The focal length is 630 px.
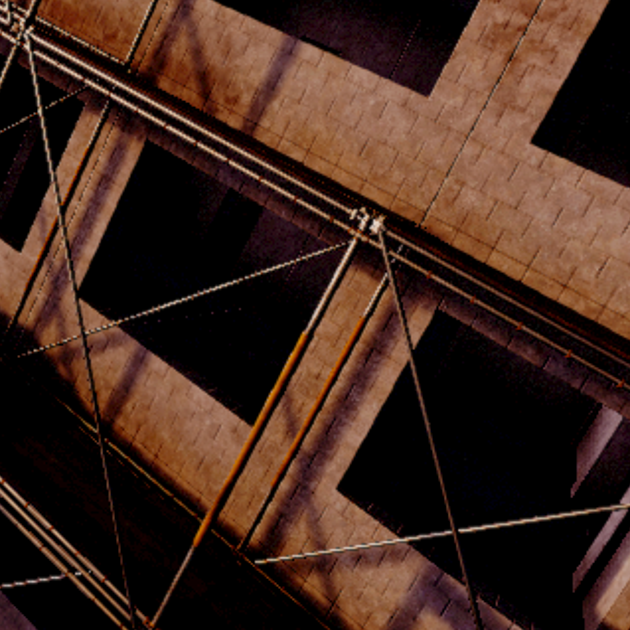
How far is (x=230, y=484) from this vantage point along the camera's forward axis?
17.4 feet

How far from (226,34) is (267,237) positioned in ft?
29.2

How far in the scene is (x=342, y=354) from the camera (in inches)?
254

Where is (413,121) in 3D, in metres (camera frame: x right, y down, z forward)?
(0.99, -1.98, 6.23)

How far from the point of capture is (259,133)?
6868 millimetres

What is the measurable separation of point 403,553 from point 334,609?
1009 mm

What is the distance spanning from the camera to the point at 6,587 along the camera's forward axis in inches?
333

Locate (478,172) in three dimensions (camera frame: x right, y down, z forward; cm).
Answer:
(159, -141, 606)

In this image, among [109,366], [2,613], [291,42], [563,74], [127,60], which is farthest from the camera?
[2,613]

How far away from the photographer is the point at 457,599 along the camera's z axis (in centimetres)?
651

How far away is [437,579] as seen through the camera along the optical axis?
6.57 metres

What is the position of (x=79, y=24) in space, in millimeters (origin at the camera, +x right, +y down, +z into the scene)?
(-3037, -3755, 7658)

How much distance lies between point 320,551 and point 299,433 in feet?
3.97

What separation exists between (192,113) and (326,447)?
368 centimetres

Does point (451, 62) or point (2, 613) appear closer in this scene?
point (451, 62)

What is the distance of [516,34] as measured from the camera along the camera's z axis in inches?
229

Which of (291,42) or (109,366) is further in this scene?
(109,366)

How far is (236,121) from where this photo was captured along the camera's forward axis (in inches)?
274

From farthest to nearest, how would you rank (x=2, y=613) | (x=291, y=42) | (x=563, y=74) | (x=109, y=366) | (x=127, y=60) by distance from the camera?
1. (x=2, y=613)
2. (x=109, y=366)
3. (x=127, y=60)
4. (x=291, y=42)
5. (x=563, y=74)

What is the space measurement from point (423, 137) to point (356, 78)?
98 cm

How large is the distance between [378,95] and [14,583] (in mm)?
7501

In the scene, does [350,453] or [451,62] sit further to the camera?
[350,453]

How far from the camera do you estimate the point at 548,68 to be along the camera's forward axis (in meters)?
5.74
